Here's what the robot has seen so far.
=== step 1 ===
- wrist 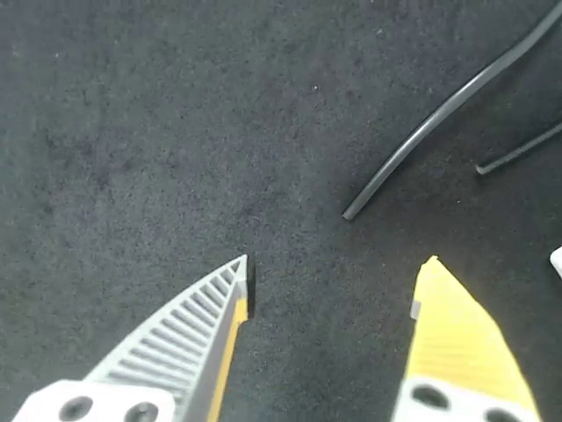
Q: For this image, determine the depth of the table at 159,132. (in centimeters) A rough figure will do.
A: 17 centimetres
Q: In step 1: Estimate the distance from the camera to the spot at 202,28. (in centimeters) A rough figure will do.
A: 16 centimetres
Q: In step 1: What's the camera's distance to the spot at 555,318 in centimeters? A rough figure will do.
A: 18 centimetres
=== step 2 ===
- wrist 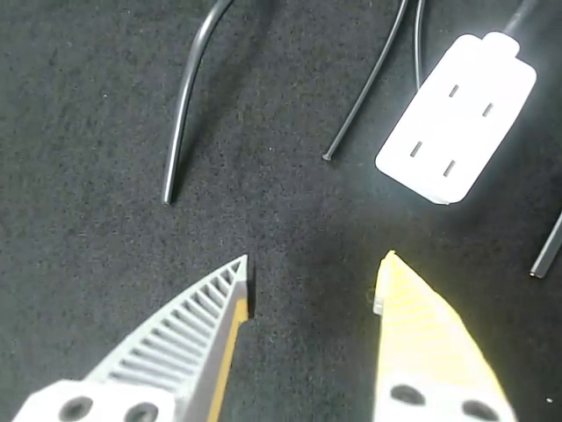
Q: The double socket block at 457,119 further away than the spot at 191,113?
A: No
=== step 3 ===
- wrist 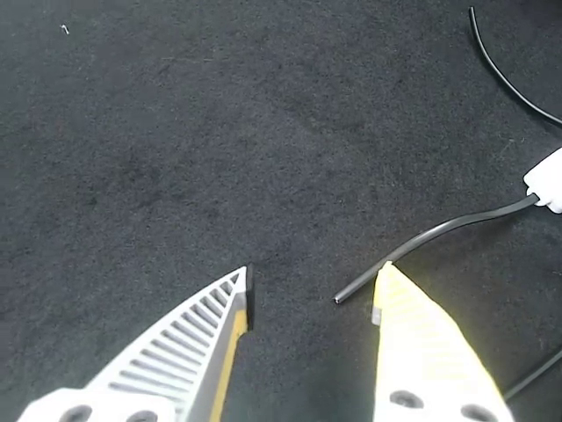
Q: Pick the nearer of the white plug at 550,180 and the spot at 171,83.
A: The white plug at 550,180
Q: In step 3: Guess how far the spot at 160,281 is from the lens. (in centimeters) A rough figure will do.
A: 20 centimetres
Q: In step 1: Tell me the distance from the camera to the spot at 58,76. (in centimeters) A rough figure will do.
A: 17 centimetres
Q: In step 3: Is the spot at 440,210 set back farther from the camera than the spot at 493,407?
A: Yes
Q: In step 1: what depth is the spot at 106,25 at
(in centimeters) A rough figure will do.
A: 17 centimetres
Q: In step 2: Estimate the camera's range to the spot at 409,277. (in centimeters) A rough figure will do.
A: 12 centimetres
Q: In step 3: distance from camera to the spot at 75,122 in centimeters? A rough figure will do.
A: 24 centimetres
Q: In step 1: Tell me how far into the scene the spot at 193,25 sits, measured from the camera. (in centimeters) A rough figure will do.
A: 16 centimetres
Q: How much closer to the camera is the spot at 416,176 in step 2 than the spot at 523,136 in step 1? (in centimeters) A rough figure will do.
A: 3 centimetres
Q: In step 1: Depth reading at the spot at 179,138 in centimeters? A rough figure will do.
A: 17 centimetres
